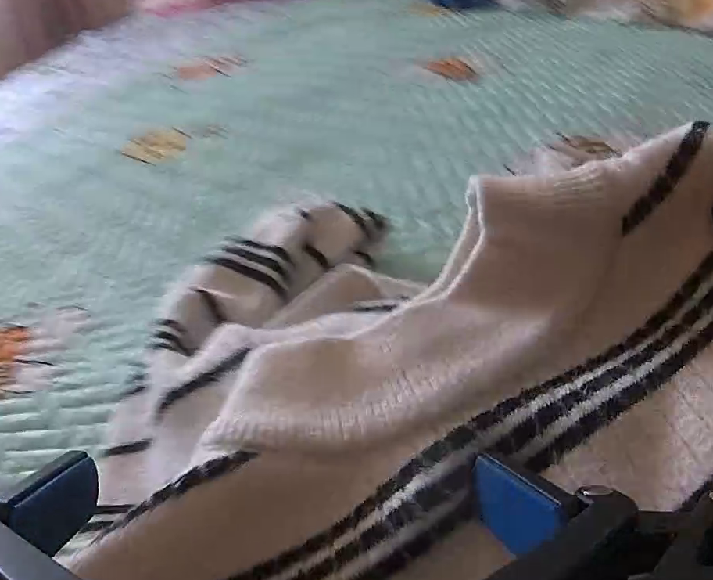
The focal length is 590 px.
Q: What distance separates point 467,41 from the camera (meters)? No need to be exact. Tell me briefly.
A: In this image, the depth of point 467,41 is roughly 0.80 m.
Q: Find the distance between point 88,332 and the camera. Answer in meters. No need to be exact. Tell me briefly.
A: Point 88,332 lies at roughly 0.39 m from the camera.
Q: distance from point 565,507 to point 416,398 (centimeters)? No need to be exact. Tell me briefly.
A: As the crow flies, point 565,507 to point 416,398 is 7 cm.
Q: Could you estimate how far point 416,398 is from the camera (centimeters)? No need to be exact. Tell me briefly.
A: Point 416,398 lies at roughly 16 cm from the camera.
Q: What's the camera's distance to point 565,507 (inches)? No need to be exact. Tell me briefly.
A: Looking through the camera, point 565,507 is about 4 in away.
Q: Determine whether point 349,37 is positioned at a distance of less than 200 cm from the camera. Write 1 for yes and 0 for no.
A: 1
